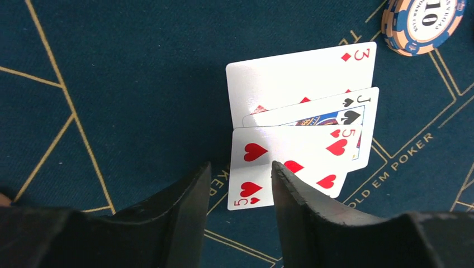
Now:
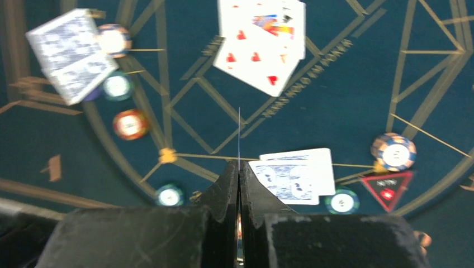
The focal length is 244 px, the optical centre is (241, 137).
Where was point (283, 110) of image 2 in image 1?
hidden
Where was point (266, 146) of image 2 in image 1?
out of view
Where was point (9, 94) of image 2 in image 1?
out of view
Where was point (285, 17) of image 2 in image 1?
[347, 115]
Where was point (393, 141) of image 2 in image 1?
hidden
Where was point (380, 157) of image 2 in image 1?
hidden
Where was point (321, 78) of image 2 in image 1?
[387, 185]
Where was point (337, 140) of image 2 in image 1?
hidden
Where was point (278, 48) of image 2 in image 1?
[333, 162]
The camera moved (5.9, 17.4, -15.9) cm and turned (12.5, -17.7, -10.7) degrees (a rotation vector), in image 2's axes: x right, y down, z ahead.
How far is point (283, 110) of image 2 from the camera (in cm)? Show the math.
Match in image 1: hidden, so can't triangulate
Depth ≈ 31.2 cm
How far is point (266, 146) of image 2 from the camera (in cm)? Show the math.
Match in image 1: out of view, so can't triangulate
Depth ≈ 32.8 cm
